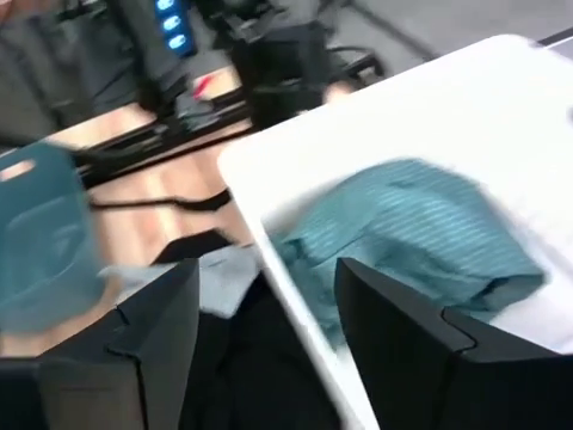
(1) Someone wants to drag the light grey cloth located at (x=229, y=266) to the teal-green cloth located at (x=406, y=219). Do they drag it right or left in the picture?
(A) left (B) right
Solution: (B) right
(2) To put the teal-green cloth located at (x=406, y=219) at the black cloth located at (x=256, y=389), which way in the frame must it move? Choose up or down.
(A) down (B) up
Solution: (A) down
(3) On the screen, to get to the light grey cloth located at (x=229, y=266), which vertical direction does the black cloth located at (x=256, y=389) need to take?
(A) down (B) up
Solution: (B) up
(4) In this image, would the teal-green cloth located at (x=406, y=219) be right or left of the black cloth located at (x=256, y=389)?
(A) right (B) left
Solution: (A) right
